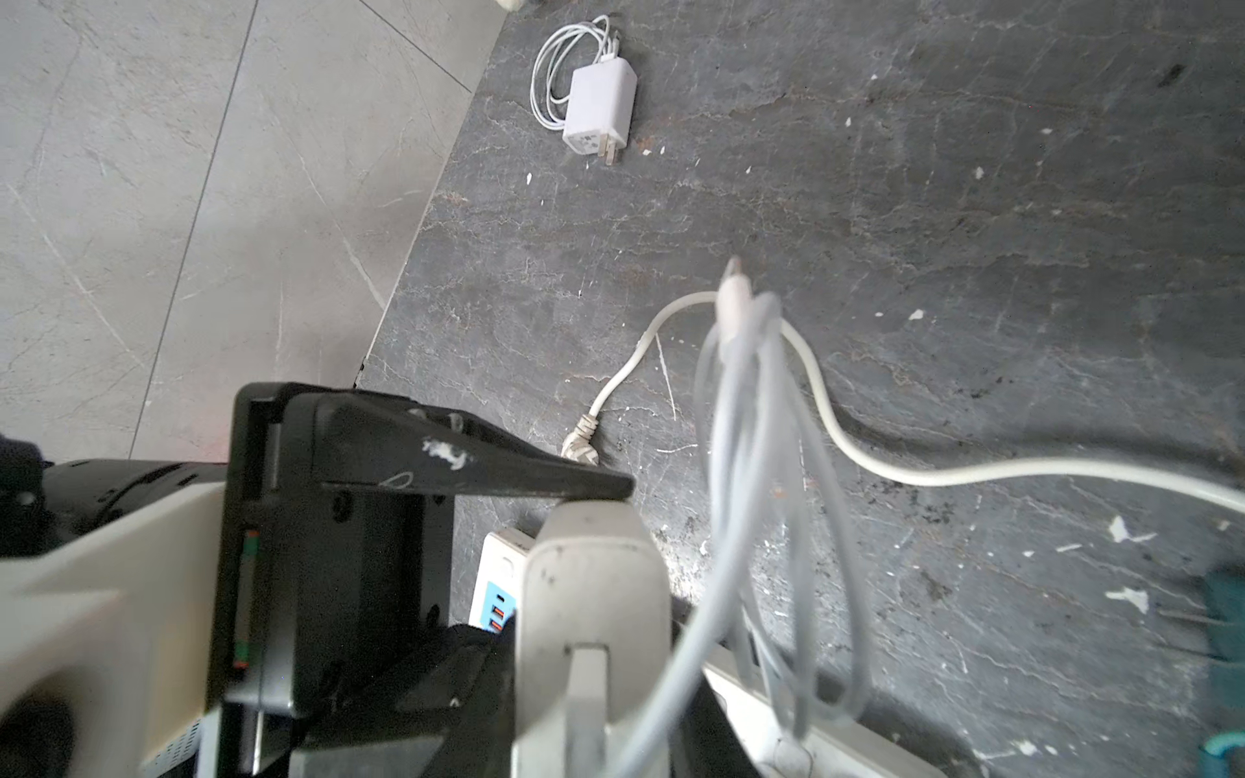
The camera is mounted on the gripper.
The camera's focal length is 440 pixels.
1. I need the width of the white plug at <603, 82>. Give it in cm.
~5.3 cm
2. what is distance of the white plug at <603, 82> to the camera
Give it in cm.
~33.1 cm
